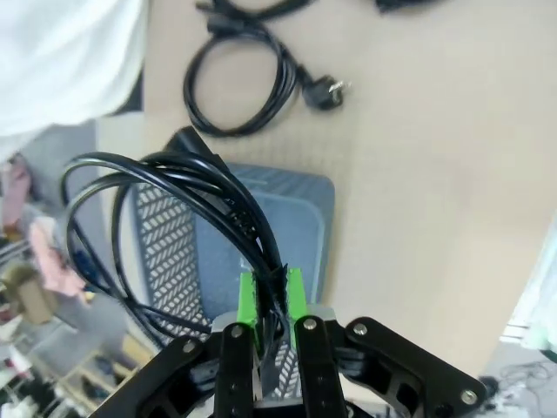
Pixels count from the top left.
(1) What distance separates the basket near x=299, y=226 from the camera? I need it in cm. No need to be exact. Reply in plain English.
Solution: The distance between the lens and the basket near x=299, y=226 is 41 centimetres.
(2) So which is further, the spot at x=50, y=303 or the spot at x=161, y=119? Reply in plain English.
Solution: For the spot at x=50, y=303 versus the spot at x=161, y=119, the deeper object is the spot at x=50, y=303.
(3) Which one's nearer, the spot at x=228, y=151 or the spot at x=322, y=385? Reply in plain English.
Solution: Depth-wise, of the spot at x=228, y=151 and the spot at x=322, y=385, the nearer is the spot at x=322, y=385.
(4) From where this photo was taken, how far away is the spot at x=427, y=51? I need it in cm. No need to be exact. Reply in plain English.
Solution: From the viewpoint of this photo, the spot at x=427, y=51 is 29 centimetres away.
(5) Give the depth of the spot at x=295, y=243 relative to the camera. I need it in cm. No need to be exact. Reply in plain English.
Solution: From the lens, the spot at x=295, y=243 is about 43 centimetres away.
(6) How long would a straight line from the basket near x=299, y=226 to the spot at x=57, y=50 be? I need it in cm. No need to be exact. Reply in plain English.
Solution: The spot at x=57, y=50 lies at a distance from the basket near x=299, y=226 of about 43 centimetres.
(7) Compute the depth of the spot at x=57, y=50 in camera coordinates. I need it in cm. No need to be exact. Reply in plain English.
Solution: The spot at x=57, y=50 has a depth from the camera of 32 centimetres.
